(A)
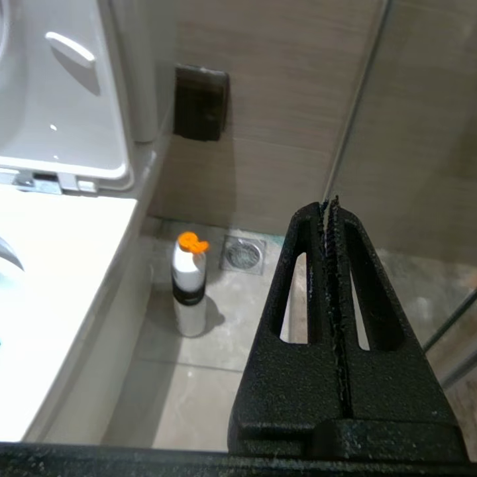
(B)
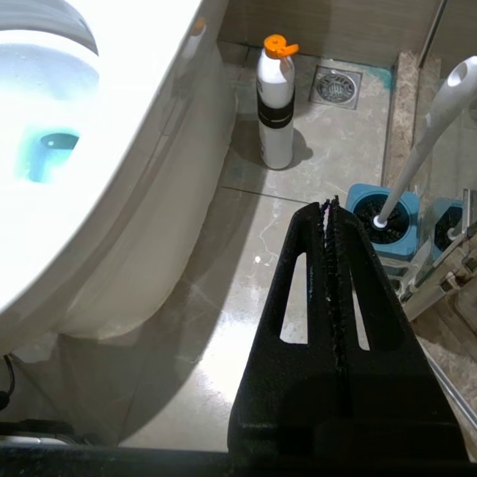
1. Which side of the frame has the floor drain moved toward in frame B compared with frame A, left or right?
right
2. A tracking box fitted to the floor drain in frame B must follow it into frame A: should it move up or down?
down
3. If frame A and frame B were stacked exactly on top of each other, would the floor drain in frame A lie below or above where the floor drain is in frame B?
below
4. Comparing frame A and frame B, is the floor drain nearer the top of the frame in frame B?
yes
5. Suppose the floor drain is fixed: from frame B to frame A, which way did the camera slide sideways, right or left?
right
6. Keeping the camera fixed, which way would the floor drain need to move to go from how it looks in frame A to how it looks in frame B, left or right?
right
